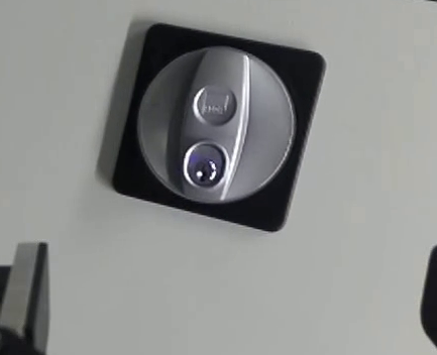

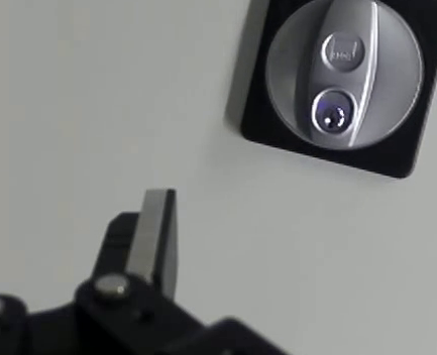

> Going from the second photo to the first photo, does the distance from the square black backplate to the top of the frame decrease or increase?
increase
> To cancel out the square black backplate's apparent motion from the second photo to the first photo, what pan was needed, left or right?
left
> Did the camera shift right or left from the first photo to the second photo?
left
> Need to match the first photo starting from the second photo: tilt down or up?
up
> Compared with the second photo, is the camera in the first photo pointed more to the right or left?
right
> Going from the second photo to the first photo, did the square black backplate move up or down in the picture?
down
